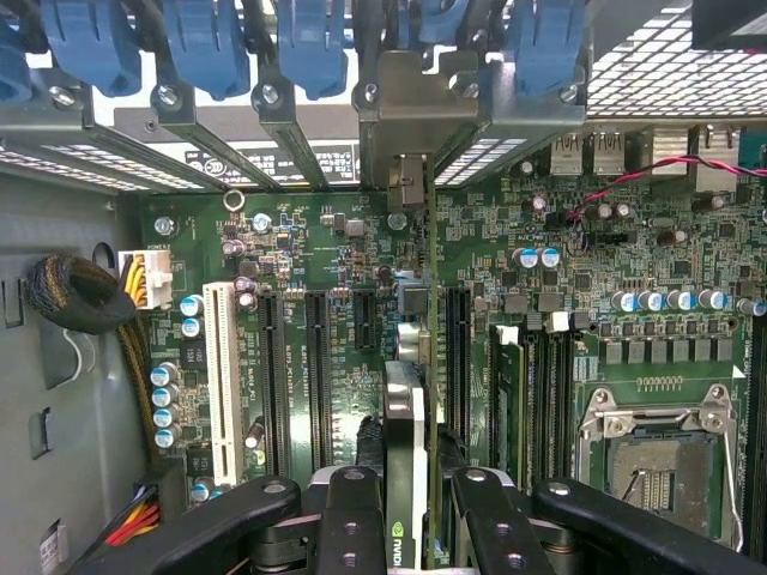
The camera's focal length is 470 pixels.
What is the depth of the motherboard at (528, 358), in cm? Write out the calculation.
Actual size ≈ 27.4 cm
Edges: (152, 351), (750, 363)
Apparent size = √((750 - 152)² + (363 - 351)²) = 598 px
Distance = focal length · actual size / apparent size = 470 · 27.4 / 598 = 21.5 cm
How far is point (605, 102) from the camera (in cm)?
15.4
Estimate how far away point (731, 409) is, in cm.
22.0
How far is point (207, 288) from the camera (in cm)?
19.4
